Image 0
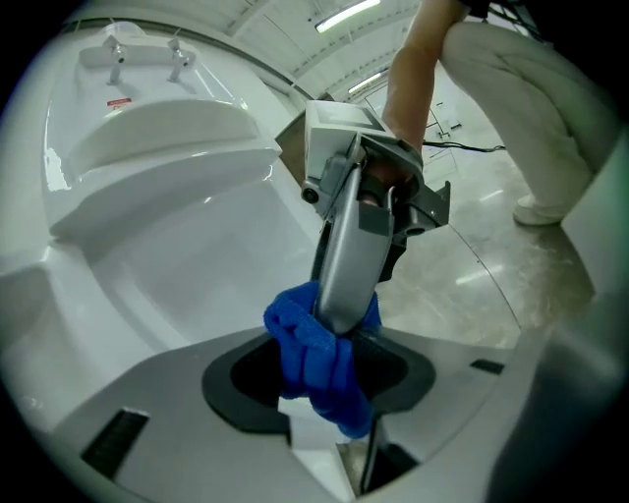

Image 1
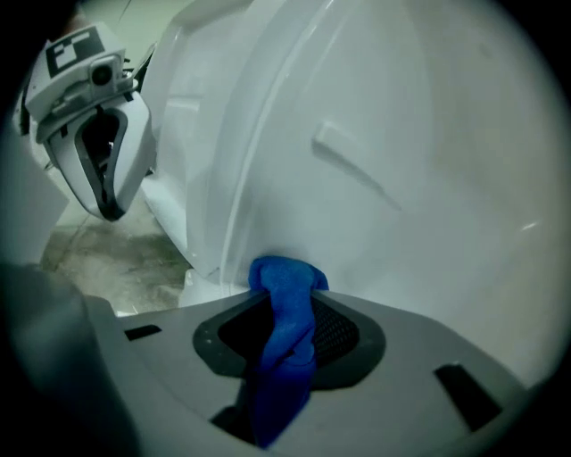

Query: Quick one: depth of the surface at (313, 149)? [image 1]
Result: 6.2 cm
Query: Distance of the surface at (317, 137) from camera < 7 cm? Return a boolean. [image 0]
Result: False
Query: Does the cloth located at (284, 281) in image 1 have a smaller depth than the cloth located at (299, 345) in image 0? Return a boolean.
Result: False
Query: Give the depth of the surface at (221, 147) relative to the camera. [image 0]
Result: 12.5 cm
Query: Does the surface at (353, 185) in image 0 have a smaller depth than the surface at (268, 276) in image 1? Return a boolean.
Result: True
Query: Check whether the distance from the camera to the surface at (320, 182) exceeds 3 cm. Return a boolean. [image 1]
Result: True
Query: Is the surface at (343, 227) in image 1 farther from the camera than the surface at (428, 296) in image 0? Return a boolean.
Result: False
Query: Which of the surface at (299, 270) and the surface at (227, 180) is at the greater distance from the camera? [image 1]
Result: The surface at (299, 270)
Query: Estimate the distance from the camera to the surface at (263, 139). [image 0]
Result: 18.3 cm
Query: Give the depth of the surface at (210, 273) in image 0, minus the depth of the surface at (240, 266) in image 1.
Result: 15.7 cm
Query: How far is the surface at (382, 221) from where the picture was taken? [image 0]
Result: 7.5 cm
